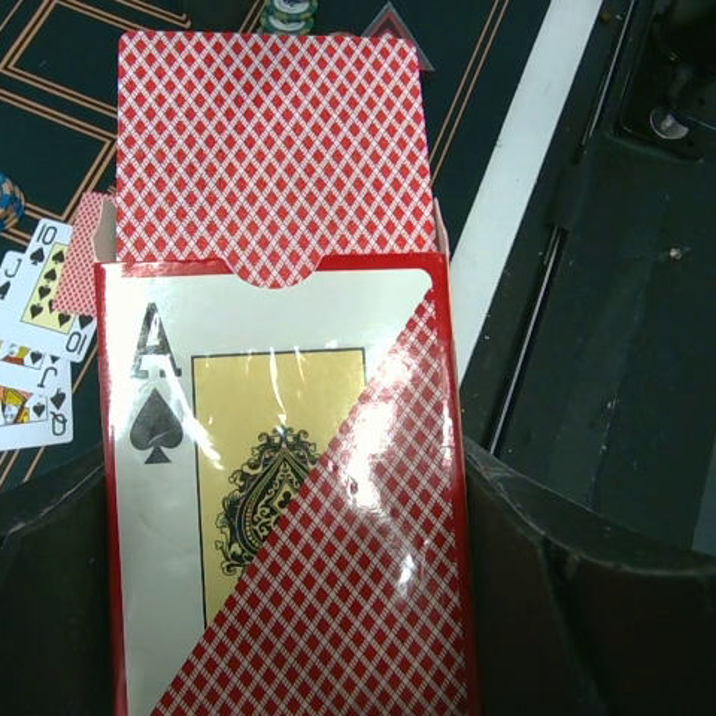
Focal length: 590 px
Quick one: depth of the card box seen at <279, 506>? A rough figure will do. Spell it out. Ten centimetres
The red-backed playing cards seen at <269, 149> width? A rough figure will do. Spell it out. Six centimetres
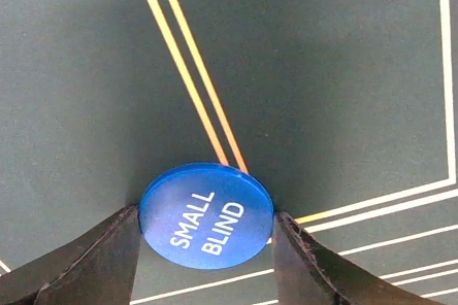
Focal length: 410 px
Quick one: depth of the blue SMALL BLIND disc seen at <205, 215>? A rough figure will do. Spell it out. Fourteen centimetres
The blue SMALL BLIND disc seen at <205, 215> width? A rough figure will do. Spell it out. Five centimetres
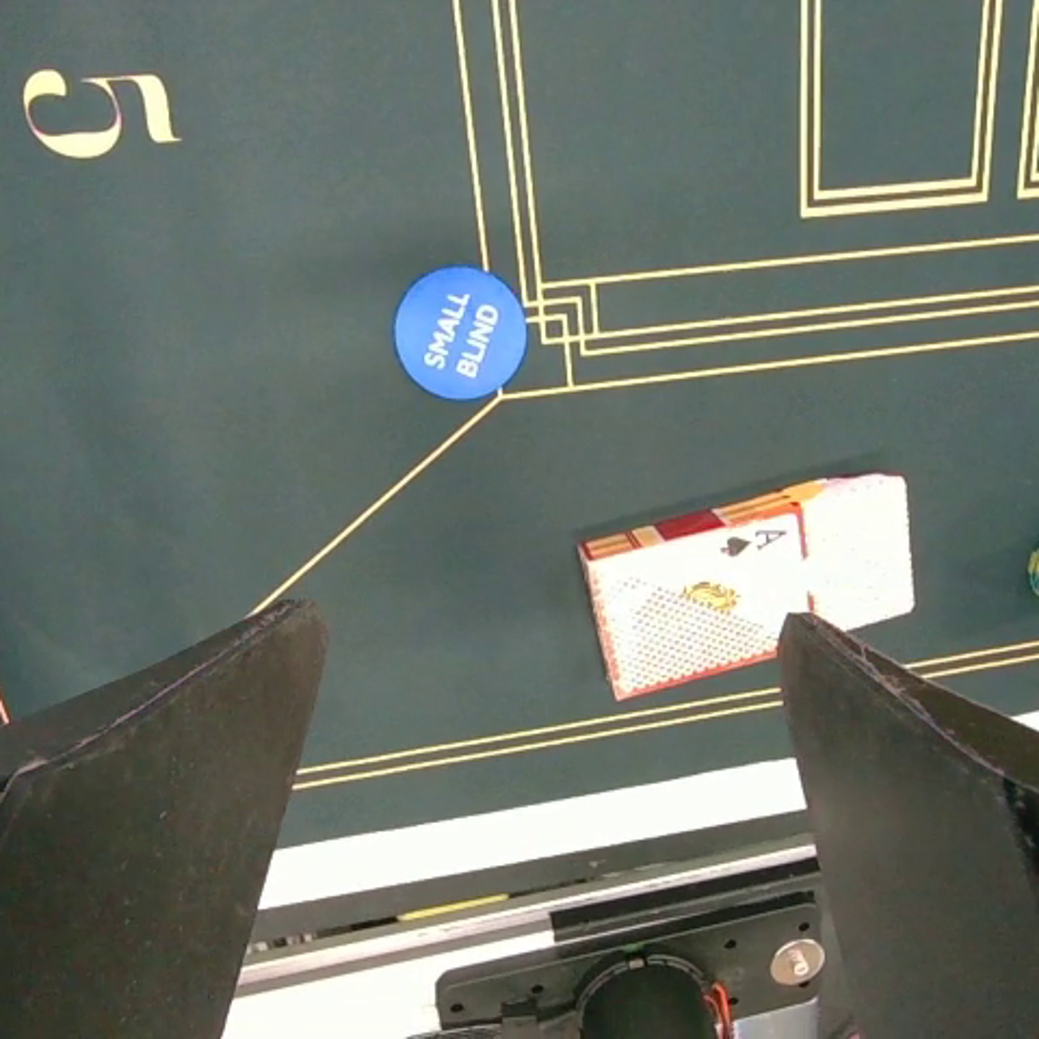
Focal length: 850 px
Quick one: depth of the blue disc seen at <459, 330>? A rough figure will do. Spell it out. Thirty-one centimetres
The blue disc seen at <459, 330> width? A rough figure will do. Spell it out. Five centimetres
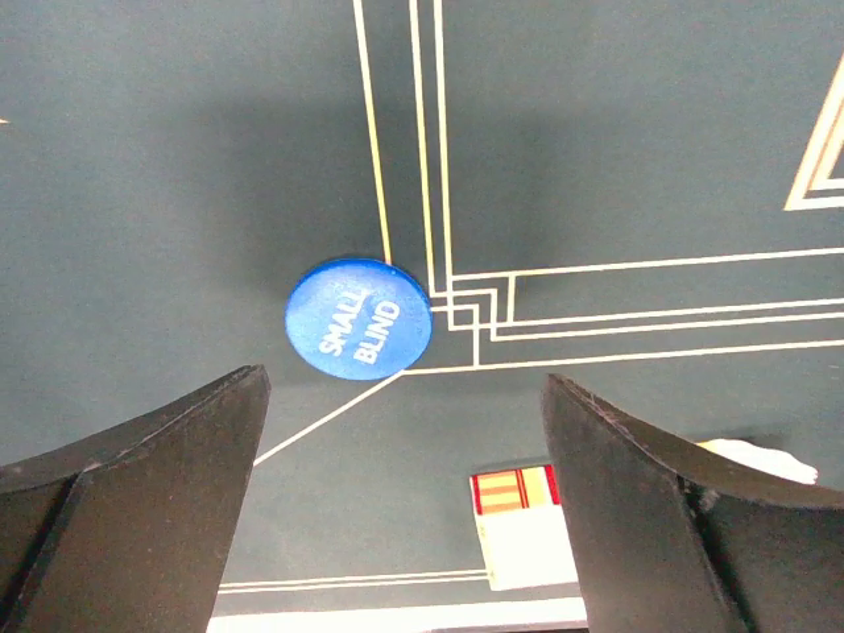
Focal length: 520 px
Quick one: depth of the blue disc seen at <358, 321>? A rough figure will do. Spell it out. Seventeen centimetres
